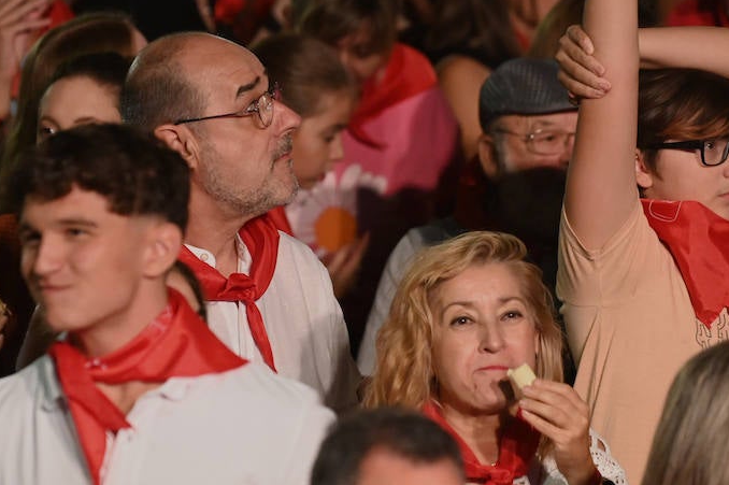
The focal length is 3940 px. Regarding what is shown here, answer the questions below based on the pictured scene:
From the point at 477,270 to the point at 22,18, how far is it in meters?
3.66

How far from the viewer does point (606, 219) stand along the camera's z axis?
8.82 metres

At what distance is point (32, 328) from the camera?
27.7ft

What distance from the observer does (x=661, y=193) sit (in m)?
9.56

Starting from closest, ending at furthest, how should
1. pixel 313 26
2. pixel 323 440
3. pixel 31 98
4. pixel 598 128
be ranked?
pixel 323 440
pixel 598 128
pixel 31 98
pixel 313 26

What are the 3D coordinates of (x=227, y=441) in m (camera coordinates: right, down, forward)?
(-0.25, 0.37, 7.32)

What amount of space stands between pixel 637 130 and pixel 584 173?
640 mm

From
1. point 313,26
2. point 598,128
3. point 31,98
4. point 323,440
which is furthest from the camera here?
point 313,26

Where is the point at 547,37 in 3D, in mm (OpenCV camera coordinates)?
(552, -618, 11862)

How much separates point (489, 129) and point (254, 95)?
6.64ft

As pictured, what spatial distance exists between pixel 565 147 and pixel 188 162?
213 cm

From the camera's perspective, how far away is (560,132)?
1104 centimetres

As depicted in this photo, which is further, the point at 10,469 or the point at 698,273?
the point at 698,273

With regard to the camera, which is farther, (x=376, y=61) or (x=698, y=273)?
(x=376, y=61)

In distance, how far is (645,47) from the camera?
9511 millimetres

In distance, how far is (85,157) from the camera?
7318 millimetres

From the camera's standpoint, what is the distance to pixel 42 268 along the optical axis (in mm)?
7220

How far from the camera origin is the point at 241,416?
7363mm

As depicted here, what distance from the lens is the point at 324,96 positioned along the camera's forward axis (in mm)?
11362

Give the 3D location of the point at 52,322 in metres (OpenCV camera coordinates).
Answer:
(-0.57, 0.15, 7.21)

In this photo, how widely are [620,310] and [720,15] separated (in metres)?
4.19

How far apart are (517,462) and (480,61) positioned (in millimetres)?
4761
